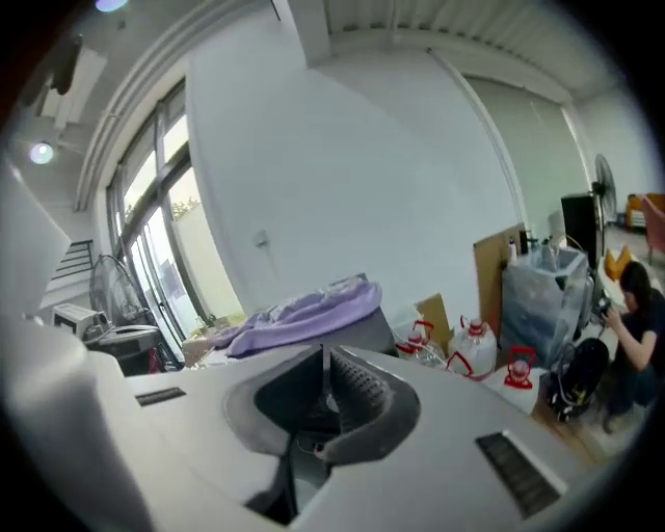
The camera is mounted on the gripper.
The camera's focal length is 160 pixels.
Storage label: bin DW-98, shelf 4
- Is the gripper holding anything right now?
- No, the gripper doesn't appear to be holding anything.
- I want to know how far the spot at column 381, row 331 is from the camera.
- about 10.4 inches
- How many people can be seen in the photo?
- There is one person in view.
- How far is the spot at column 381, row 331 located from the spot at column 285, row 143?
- about 44.0 inches
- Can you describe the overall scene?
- This is a wide, round-edged view of a bright room with white walls and tall windows on the left. A purple cloth lies over something in the middle, with plastic jugs, cardboard and a large clear bin to its right. A person in dark clothes is low down at the far right, and there are fans on both sides of the room.
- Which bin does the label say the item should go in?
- Bin DW-98
